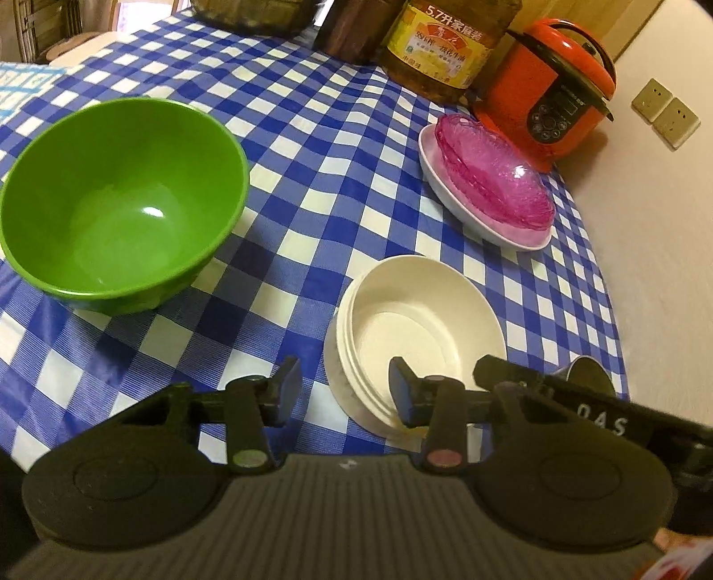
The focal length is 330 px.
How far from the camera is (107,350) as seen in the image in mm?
158

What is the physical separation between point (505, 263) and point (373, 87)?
33.7 centimetres

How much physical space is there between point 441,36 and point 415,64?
70 mm

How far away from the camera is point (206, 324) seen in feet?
0.644

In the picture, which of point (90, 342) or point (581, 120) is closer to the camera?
point (90, 342)

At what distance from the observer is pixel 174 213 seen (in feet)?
0.664

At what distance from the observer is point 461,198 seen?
0.307m

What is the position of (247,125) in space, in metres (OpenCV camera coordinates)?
(-0.106, -0.165, 0.311)

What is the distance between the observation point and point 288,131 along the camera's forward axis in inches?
13.10

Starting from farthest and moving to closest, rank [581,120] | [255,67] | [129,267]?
[581,120], [255,67], [129,267]

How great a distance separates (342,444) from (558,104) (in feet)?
1.850

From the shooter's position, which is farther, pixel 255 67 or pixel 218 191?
pixel 255 67

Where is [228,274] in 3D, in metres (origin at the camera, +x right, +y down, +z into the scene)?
(-0.083, -0.005, 0.222)

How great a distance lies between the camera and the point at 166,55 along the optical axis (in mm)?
326

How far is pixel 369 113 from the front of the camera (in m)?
0.399

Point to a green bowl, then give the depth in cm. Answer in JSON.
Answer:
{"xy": [120, 201], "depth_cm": 18.9}

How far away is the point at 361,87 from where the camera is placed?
0.453 metres

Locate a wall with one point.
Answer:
(660, 268)
